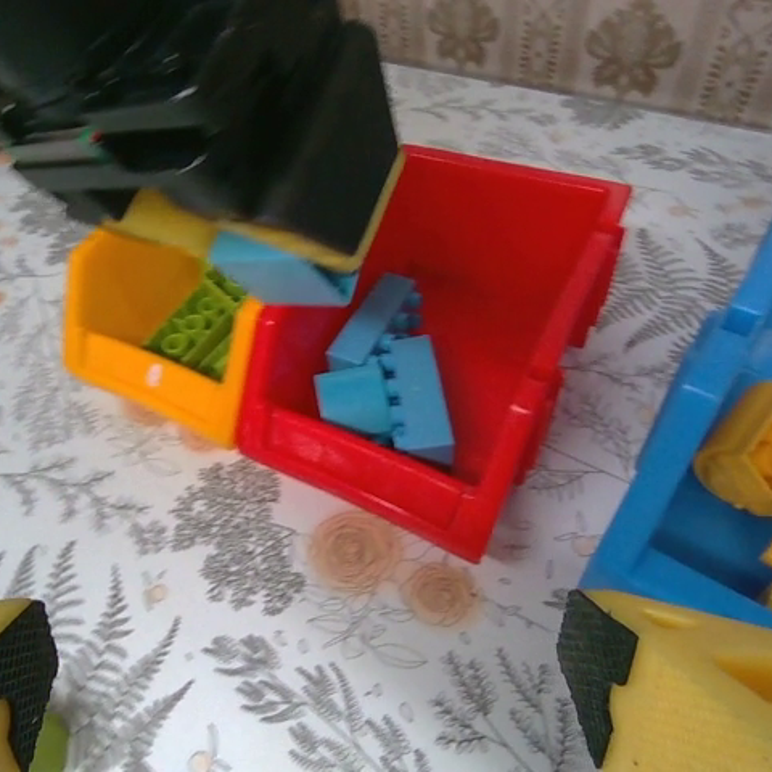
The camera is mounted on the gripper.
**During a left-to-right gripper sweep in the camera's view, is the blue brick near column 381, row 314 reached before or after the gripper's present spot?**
After.

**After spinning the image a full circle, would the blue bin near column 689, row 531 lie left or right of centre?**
Right.

